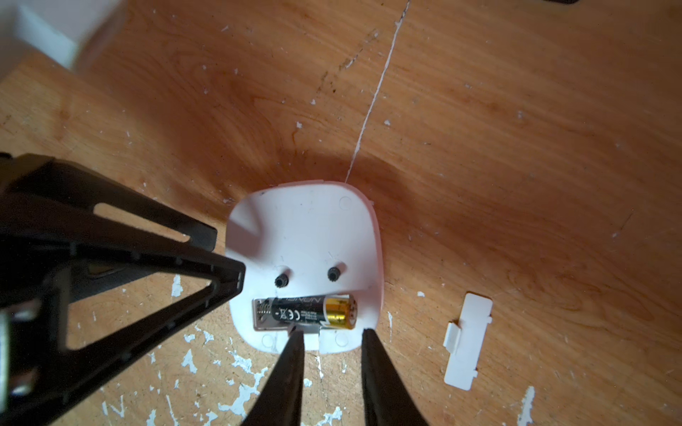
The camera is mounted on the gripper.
[request] Tell me the along-axis distance from the gripper's tips to the battery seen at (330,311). Answer in inches. A rough figure will do.
[reply] ~1 inch
